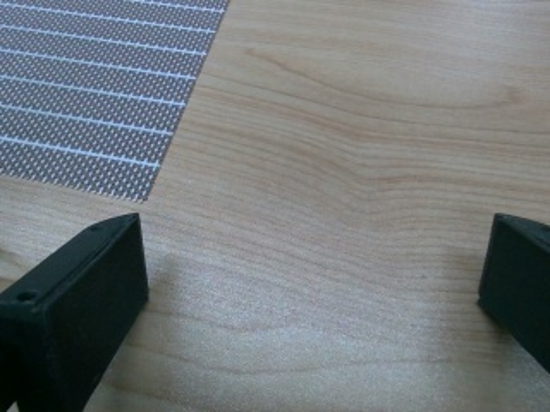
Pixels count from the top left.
Q: Tell me which of the wooden table at pixel (365, 172) and the point at (427, 35) is more distant from the lens. Answer in a sentence.
A: Checking the wooden table at pixel (365, 172) against the point at (427, 35), the farther from the camera turns out to be the point at (427, 35).
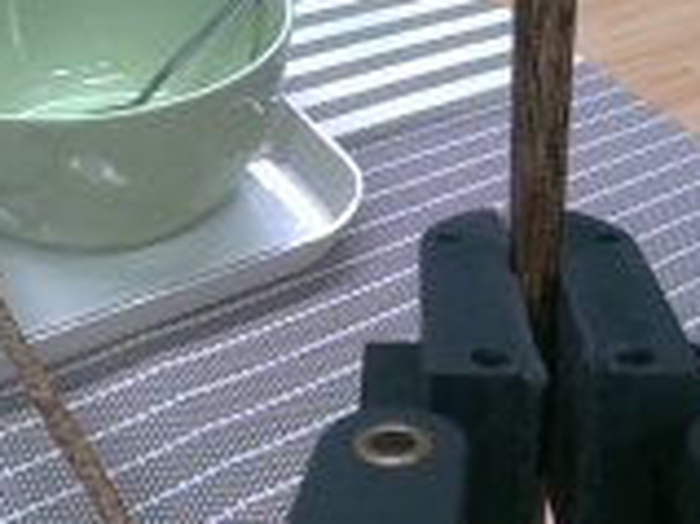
Q: Tell me which of the green bowl at pixel (63, 72) and the point at (112, 429) is more distant from the lens. Answer in a sentence.
A: Checking the green bowl at pixel (63, 72) against the point at (112, 429), the farther from the camera turns out to be the green bowl at pixel (63, 72).
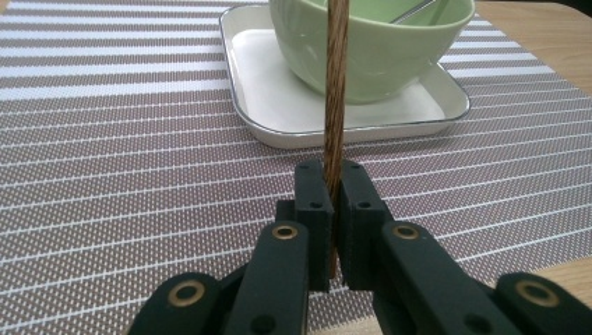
Q: Tell me which of the point at (176, 105) and the point at (303, 247) is more distant from the lens. Answer in a sentence.
A: Checking the point at (176, 105) against the point at (303, 247), the farther from the camera turns out to be the point at (176, 105).
